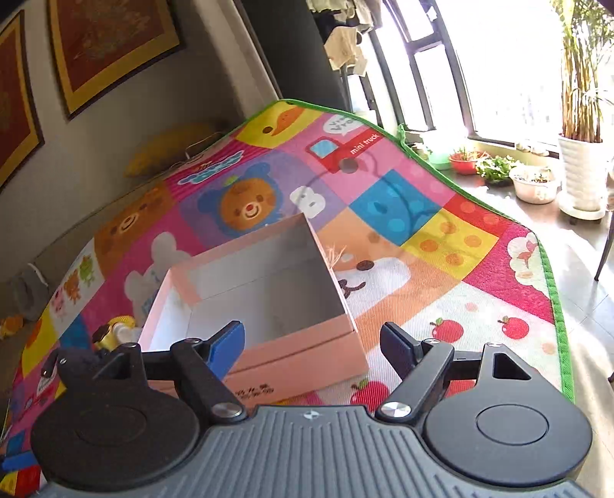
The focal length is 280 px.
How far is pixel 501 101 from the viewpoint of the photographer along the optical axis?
1666mm

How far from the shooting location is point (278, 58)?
0.767 m

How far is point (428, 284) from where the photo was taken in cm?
28.9

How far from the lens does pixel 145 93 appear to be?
98.0cm

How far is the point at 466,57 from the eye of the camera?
1.709 metres

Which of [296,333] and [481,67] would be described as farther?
[481,67]

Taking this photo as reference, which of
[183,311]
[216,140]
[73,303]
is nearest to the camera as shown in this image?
[183,311]

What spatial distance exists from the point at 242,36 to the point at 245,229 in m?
0.496

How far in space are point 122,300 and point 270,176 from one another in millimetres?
324

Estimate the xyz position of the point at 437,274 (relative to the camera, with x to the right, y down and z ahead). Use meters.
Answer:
(0.140, 0.020, 0.299)

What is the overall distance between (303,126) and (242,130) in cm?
19.5

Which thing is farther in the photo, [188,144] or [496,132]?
[496,132]

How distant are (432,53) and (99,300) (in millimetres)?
3035

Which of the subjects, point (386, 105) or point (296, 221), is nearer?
point (296, 221)

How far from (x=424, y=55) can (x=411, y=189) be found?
281.0 cm

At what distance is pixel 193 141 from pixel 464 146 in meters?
2.115

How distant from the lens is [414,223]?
376 millimetres

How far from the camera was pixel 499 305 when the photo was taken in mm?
233

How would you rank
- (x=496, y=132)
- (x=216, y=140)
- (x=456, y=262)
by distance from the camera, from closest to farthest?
1. (x=456, y=262)
2. (x=216, y=140)
3. (x=496, y=132)

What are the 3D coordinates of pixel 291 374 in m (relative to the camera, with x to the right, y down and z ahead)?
(-0.015, 0.087, 0.200)

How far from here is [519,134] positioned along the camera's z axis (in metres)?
1.650

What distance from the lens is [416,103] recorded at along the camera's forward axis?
278.4 cm

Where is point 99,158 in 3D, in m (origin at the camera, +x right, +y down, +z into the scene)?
(-1.018, -0.475, 1.033)
